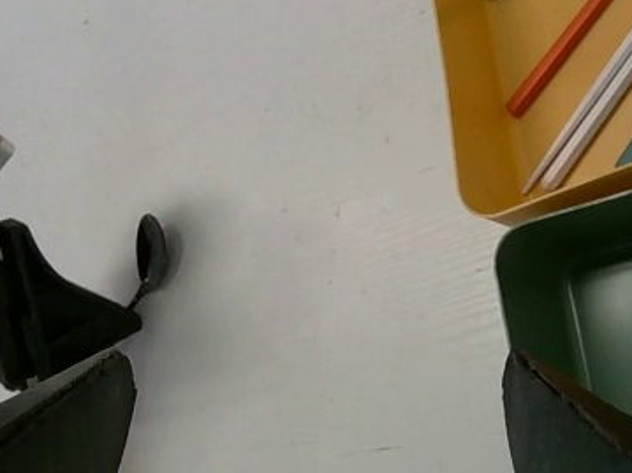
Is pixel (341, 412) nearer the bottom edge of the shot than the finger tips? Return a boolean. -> True.
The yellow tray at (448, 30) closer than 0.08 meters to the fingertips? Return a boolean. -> False
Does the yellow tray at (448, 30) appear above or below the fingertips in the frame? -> The yellow tray at (448, 30) appears above the fingertips in the frame.
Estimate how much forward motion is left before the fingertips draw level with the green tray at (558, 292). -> Roughly 9.9 centimeters ahead of the tips.
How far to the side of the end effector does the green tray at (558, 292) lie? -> I'd say 9.4 centimeters right.
